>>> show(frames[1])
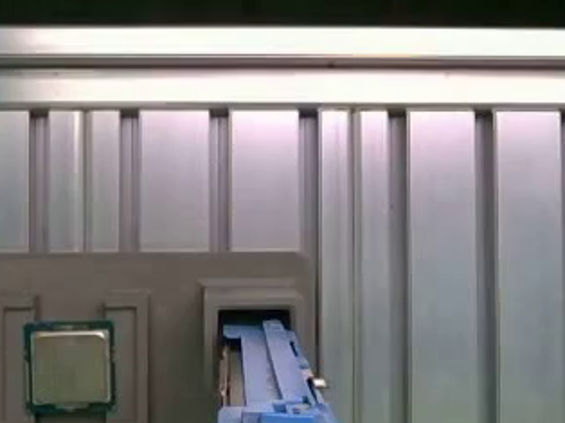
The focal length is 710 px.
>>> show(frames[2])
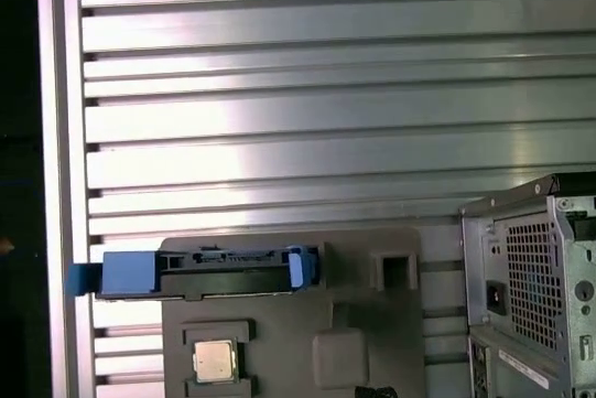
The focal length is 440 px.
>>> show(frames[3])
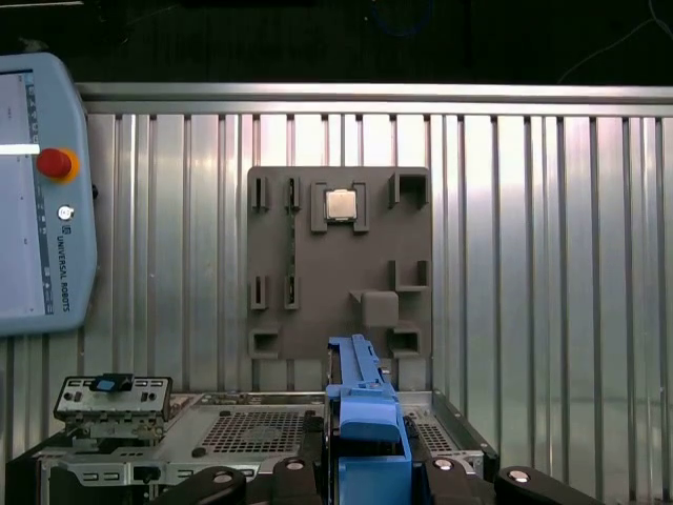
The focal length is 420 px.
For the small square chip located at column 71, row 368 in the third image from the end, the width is 1.4 inches.
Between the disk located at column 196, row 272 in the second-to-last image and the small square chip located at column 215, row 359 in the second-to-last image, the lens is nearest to the disk.
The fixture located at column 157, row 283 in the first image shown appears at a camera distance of 11.9 inches.
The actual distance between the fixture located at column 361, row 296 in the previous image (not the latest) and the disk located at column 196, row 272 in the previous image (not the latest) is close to 6.9 inches.
